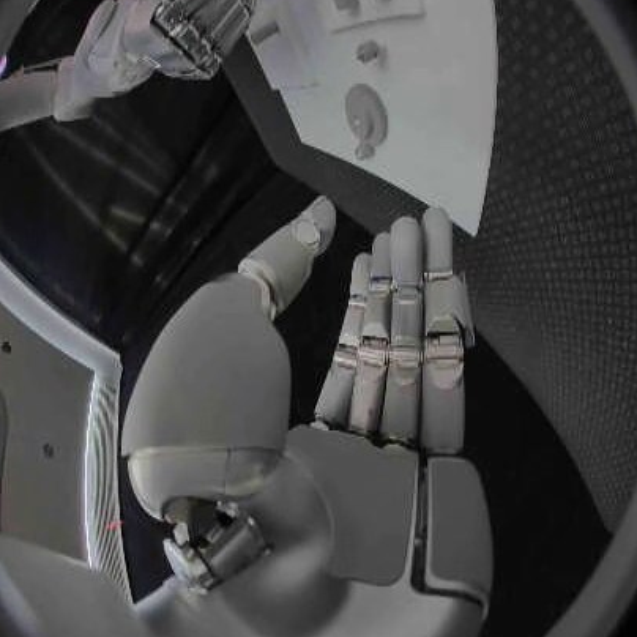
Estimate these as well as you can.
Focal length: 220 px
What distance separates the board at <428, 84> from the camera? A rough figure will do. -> 12 centimetres
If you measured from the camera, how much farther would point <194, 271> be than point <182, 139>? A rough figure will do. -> 43 centimetres
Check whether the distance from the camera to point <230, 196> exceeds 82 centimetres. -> yes
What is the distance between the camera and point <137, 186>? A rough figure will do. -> 102 centimetres
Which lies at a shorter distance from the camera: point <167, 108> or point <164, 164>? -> point <167, 108>
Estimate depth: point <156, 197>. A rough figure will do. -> 115 centimetres
